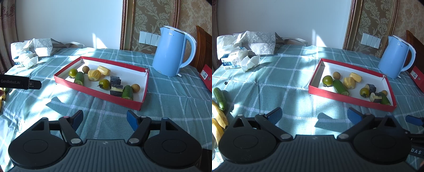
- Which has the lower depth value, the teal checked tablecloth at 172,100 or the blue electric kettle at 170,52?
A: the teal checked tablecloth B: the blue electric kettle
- A
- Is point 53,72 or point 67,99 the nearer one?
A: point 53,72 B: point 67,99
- B
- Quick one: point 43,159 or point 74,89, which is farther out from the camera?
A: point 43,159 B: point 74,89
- B
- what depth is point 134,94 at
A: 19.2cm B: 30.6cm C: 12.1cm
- B
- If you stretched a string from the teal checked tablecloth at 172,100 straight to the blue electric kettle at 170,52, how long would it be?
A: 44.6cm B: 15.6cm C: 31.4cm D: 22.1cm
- D
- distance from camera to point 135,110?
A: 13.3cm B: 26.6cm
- B
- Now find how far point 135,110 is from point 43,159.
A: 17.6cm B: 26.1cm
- B
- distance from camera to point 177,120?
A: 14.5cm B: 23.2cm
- B
